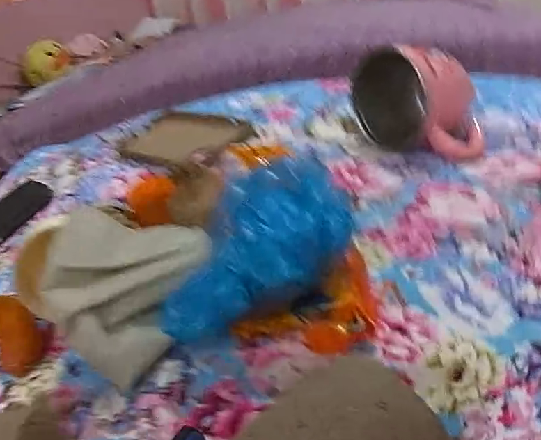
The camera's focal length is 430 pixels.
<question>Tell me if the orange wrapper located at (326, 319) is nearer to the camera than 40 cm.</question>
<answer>Yep.</answer>
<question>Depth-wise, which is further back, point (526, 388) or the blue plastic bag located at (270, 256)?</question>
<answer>blue plastic bag located at (270, 256)</answer>
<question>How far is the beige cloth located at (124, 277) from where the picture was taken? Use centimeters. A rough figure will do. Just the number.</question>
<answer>18</answer>
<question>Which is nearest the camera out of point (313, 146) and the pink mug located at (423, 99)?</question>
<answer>pink mug located at (423, 99)</answer>
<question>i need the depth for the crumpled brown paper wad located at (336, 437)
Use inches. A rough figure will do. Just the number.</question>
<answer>4</answer>
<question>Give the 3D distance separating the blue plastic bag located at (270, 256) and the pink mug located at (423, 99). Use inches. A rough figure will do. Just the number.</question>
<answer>6</answer>
